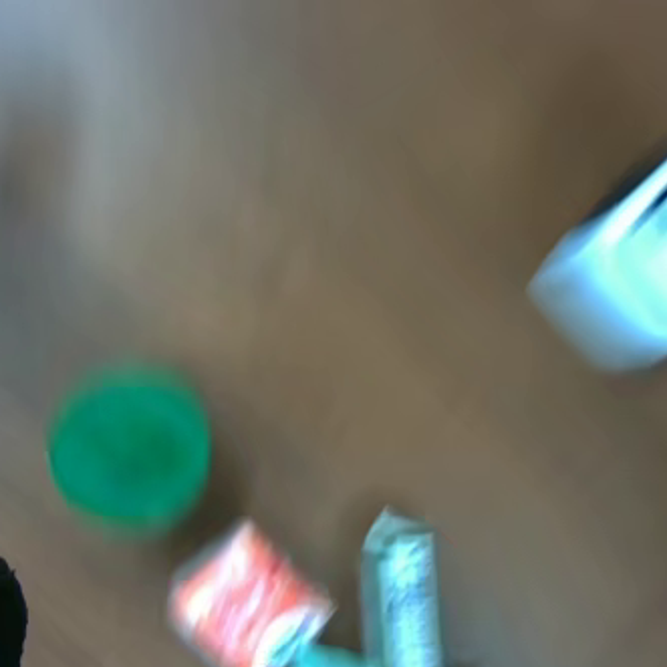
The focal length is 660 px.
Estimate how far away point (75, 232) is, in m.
0.35
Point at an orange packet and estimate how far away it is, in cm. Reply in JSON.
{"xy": [250, 613], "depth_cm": 34.1}
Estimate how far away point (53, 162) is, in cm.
35.1
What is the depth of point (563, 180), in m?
0.44
